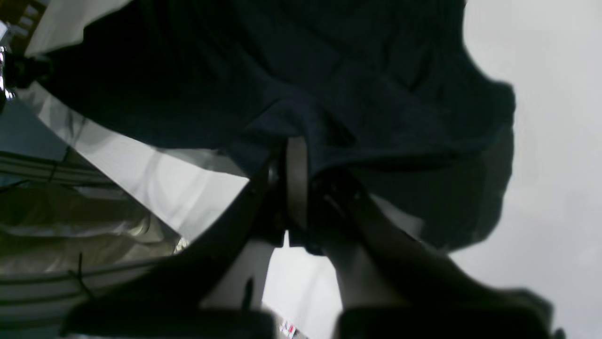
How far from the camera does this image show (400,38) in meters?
0.30

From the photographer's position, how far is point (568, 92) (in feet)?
0.79

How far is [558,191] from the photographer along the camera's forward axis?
0.757ft

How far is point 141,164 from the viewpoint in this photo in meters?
0.41

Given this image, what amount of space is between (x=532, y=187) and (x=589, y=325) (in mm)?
120

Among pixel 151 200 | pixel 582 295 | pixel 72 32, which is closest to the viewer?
pixel 582 295

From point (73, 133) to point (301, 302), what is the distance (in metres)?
0.55

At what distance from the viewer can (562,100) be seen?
0.24 metres

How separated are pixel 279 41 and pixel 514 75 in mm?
284

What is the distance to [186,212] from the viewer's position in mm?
361

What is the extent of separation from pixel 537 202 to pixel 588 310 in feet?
0.31

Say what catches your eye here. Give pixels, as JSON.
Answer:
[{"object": "t-shirt", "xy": [328, 71]}]

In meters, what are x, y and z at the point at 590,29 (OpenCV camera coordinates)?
(0.279, -0.135, 0.242)

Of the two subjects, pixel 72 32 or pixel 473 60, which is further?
pixel 72 32

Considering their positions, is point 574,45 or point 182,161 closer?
point 574,45

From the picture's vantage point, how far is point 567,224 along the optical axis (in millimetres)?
224

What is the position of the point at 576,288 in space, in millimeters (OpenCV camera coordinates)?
(234, 101, 214)

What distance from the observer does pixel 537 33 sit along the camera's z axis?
26.0 centimetres
